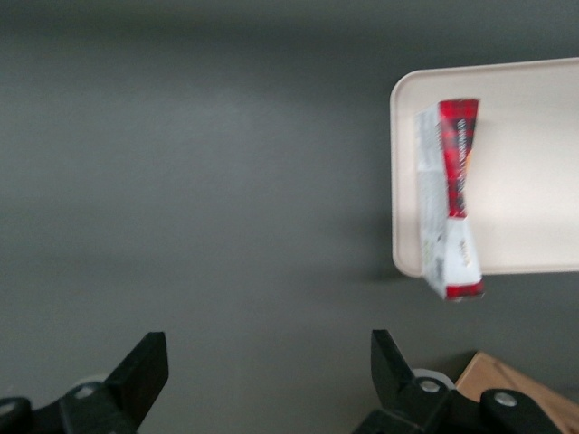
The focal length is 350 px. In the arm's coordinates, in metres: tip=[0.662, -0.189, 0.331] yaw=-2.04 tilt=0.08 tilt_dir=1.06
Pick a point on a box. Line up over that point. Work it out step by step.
Box: at (450, 199)
Going straight down, the gripper lands at: (300, 221)
Error right in the image ~ 0.165 m
Error up in the image ~ 0.039 m
Image right, in the arm's axes = (cos(yaw), sin(yaw)) = (cos(-2.04), sin(-2.04)) = (-0.452, -0.892)
Image up, in the arm's axes = (-sin(yaw), cos(yaw)) = (0.892, -0.452)
Move = error right * image right + error up * image up = 0.165 * (-0.452, -0.892) + 0.039 * (0.892, -0.452) = (-0.040, -0.165) m
Goal = tip + move = (0.662, -0.189) + (-0.040, -0.165) = (0.622, -0.354) m
Distance to move = sqrt((-0.040)**2 + (-0.165)**2) = 0.170 m
Already lined up (within 0.02 m)? 0.170 >= 0.02, so no
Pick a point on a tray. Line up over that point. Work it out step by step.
Tray: at (525, 163)
Going straight down, the gripper lands at: (300, 221)
Error right in the image ~ 0.288 m
Error up in the image ~ 0.077 m
Image right, in the arm's axes = (cos(yaw), sin(yaw)) = (cos(-2.04), sin(-2.04)) = (-0.452, -0.892)
Image up, in the arm's axes = (-sin(yaw), cos(yaw)) = (0.892, -0.452)
Move = error right * image right + error up * image up = 0.288 * (-0.452, -0.892) + 0.077 * (0.892, -0.452) = (-0.061, -0.292) m
Goal = tip + move = (0.662, -0.189) + (-0.061, -0.292) = (0.601, -0.481) m
Distance to move = sqrt((-0.061)**2 + (-0.292)**2) = 0.298 m
Already lined up (within 0.02 m)? 0.298 >= 0.02, so no
